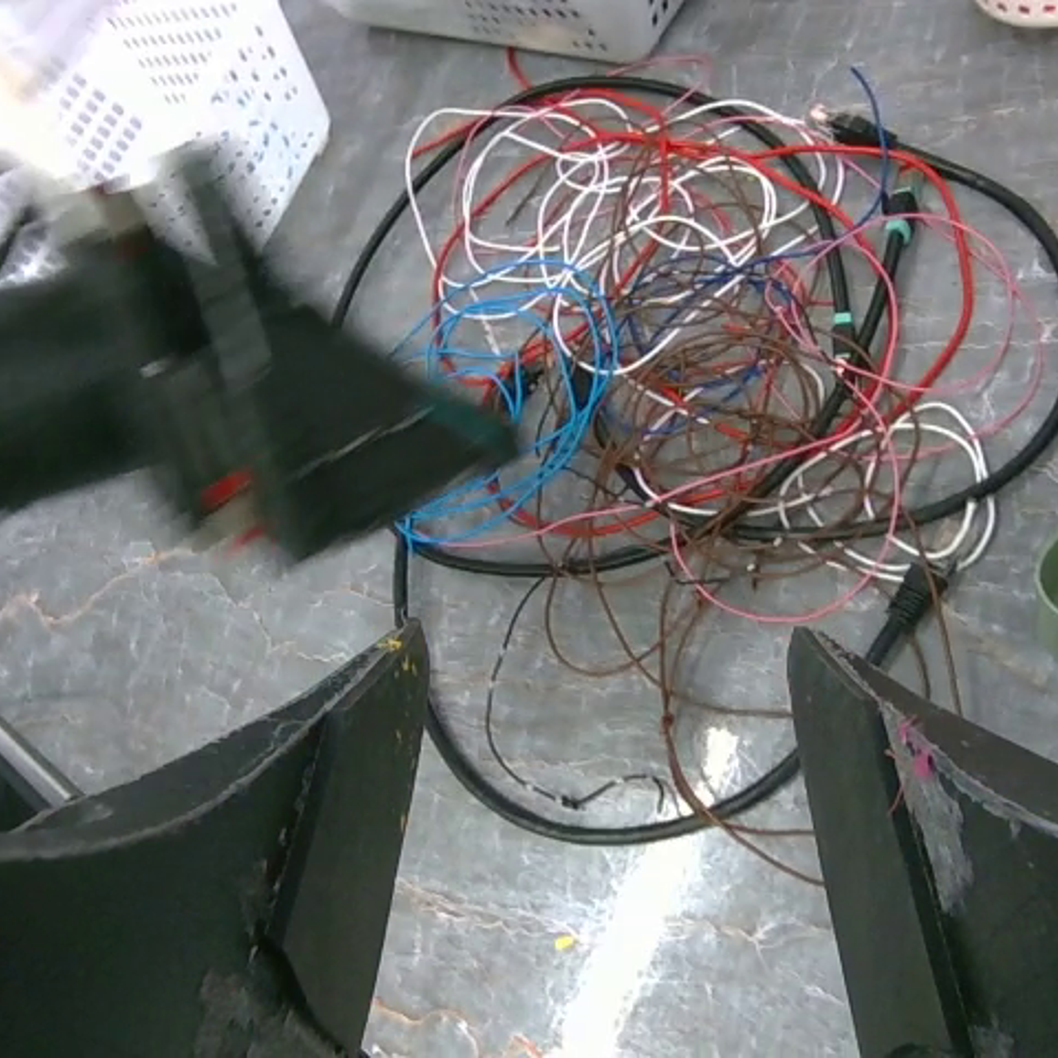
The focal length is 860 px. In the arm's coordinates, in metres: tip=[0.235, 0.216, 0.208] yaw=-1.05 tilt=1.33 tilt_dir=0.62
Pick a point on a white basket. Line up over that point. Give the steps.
White basket: pixel (616, 31)
Spot straight below the gripper: (818, 801)
Offset right in the picture ≈ -0.058 m
Offset up in the picture ≈ 0.398 m
Picture right, in the arm's axes = (cos(yaw), sin(yaw)) = (cos(-1.05), sin(-1.05)) = (0.498, -0.867)
Picture up, in the arm's axes = (-sin(yaw), cos(yaw)) = (0.867, 0.498)
Move = offset right × picture right + offset up × picture up = -0.058 × (0.498, -0.867) + 0.398 × (0.867, 0.498) = (0.316, 0.248) m
Target = tip + move = (0.235, 0.216) + (0.316, 0.248) = (0.551, 0.464) m
Distance to move = √(0.316² + 0.248²) = 0.402 m
Lined up already (within 0.02 m)? 0.402 ≥ 0.02, so no
